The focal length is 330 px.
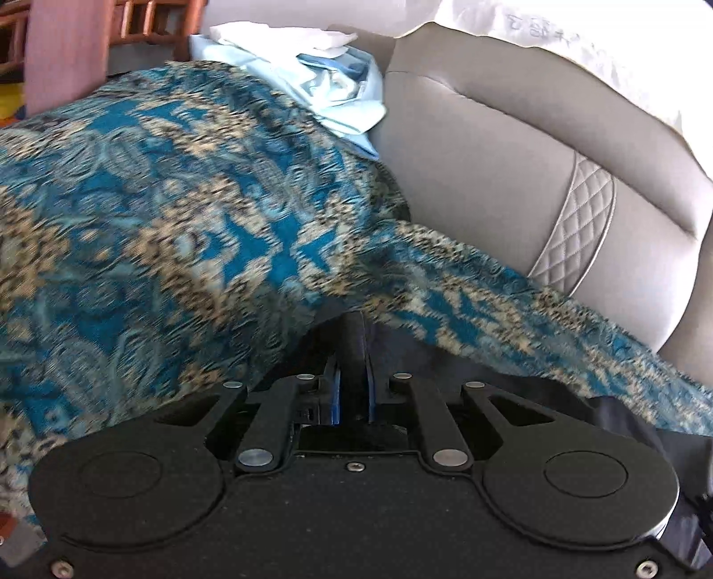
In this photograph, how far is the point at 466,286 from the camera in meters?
0.419

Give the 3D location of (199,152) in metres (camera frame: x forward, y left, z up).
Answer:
(0.252, 0.136, 0.113)

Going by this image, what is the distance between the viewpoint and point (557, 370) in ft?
1.059

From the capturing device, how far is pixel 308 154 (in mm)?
336

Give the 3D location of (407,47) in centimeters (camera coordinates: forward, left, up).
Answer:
(45.5, -8.7, 39.3)

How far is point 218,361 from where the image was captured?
0.232m

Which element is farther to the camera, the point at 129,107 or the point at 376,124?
the point at 376,124

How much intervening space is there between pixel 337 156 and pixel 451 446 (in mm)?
353

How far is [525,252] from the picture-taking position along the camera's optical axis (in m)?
0.445

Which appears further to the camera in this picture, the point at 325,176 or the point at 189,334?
the point at 325,176

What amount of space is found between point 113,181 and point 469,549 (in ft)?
0.875

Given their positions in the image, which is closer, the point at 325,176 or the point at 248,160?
the point at 248,160

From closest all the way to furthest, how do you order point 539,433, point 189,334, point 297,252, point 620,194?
point 539,433 < point 189,334 < point 297,252 < point 620,194

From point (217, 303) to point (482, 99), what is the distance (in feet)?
1.558

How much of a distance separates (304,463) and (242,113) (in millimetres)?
353

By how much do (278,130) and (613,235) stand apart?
49.2 centimetres

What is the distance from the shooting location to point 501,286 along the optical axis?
1.457ft

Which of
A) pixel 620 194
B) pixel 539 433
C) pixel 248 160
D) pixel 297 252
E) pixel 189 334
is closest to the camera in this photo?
pixel 539 433

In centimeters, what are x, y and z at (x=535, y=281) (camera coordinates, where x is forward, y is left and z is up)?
(44.2, -26.6, 0.0)

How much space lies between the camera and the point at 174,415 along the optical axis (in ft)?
0.236

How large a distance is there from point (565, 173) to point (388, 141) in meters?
0.278

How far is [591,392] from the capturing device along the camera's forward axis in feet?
0.994

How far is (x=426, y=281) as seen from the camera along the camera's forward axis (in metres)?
0.396
